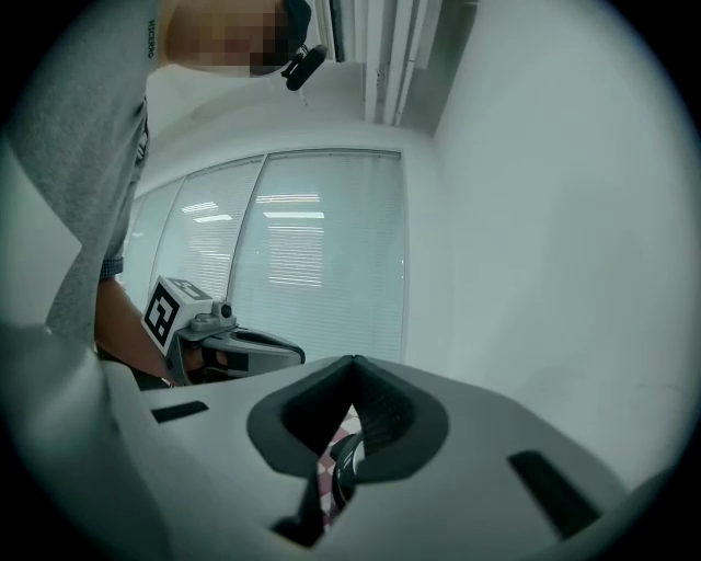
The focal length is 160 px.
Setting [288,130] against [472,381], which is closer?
[472,381]

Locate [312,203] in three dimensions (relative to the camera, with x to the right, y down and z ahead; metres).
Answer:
(-0.252, -0.470, 0.998)

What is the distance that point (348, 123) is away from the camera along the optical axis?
110.4cm

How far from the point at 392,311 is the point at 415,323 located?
0.136 metres

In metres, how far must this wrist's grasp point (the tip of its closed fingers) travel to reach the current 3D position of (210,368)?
0.134

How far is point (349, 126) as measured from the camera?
109.6cm

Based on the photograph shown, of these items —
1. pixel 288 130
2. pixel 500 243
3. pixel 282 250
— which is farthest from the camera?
pixel 288 130

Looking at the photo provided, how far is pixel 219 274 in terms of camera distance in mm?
933

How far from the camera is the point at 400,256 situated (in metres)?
0.908

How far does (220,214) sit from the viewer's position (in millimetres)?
1021

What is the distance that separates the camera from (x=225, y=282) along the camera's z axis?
3.023 ft

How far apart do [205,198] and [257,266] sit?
3.024ft

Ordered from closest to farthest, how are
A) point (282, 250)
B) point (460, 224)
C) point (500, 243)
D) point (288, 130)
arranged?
point (500, 243), point (460, 224), point (282, 250), point (288, 130)

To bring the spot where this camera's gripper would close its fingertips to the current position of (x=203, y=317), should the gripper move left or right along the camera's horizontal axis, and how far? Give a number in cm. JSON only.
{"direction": "left", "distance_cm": 15.4}

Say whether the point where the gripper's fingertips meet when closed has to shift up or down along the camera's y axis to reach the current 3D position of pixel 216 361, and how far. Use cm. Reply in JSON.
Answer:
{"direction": "down", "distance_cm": 2.7}

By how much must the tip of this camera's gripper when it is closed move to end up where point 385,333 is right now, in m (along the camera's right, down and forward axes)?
(0.180, 0.247, 0.732)

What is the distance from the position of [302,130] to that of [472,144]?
1.283 metres

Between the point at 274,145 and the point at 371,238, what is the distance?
117.6cm

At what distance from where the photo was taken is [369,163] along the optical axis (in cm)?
104.8

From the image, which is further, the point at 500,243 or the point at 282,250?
the point at 282,250

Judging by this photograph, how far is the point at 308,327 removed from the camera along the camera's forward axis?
861mm

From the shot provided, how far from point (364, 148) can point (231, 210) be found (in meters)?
1.075

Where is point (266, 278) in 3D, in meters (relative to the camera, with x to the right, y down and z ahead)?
(-0.505, 0.013, 0.918)

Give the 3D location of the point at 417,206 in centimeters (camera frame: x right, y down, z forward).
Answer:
(40.4, -43.1, 93.8)

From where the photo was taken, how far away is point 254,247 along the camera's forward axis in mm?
958

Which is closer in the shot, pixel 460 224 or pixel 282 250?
pixel 460 224

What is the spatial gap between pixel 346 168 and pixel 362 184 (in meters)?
0.190
